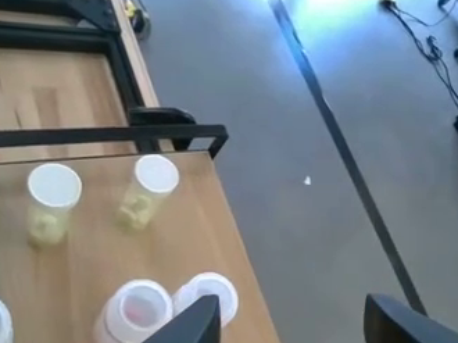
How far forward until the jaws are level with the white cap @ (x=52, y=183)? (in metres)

0.13

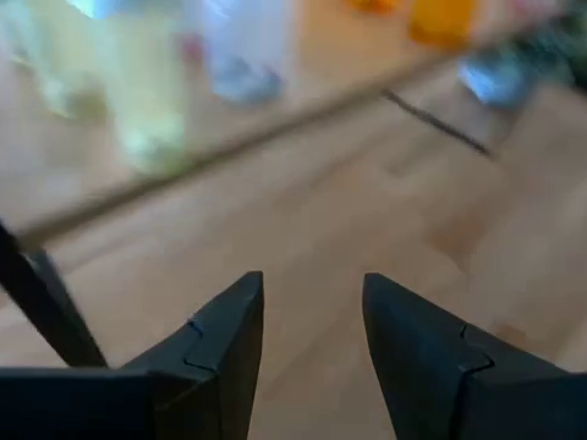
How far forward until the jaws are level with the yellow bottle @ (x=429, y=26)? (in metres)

0.16

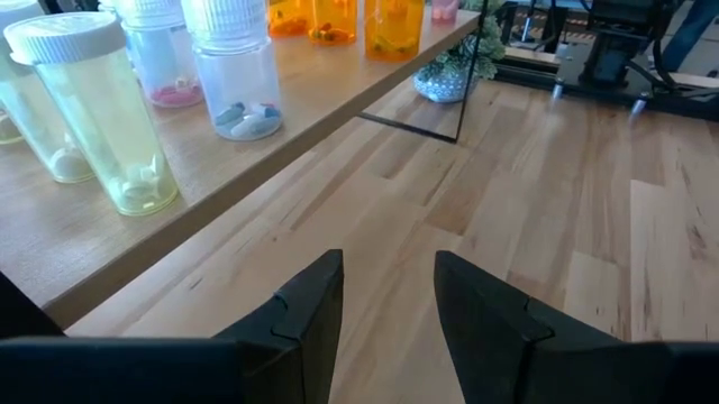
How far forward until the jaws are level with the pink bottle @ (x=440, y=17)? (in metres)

0.28

